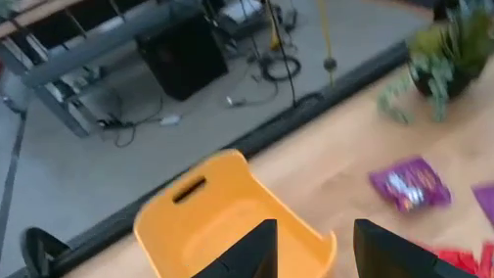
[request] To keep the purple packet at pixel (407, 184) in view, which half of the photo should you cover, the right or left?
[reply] left
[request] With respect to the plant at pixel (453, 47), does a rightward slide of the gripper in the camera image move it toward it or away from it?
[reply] toward it
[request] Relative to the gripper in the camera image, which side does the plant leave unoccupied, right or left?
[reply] left
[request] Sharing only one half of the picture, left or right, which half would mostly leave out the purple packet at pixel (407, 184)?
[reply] left
